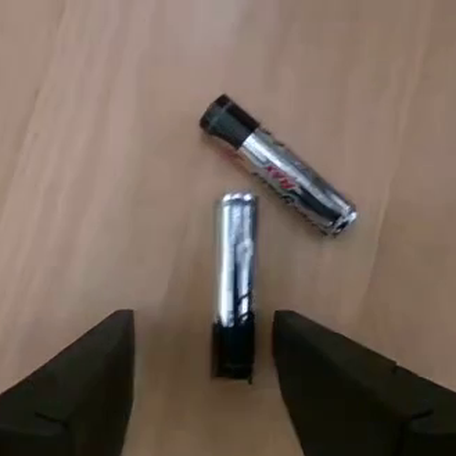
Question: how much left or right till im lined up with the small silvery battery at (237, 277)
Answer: Roughly 5 mm right for the small silvery battery at (237, 277).

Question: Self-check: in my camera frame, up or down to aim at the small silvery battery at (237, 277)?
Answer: Move the hand up.

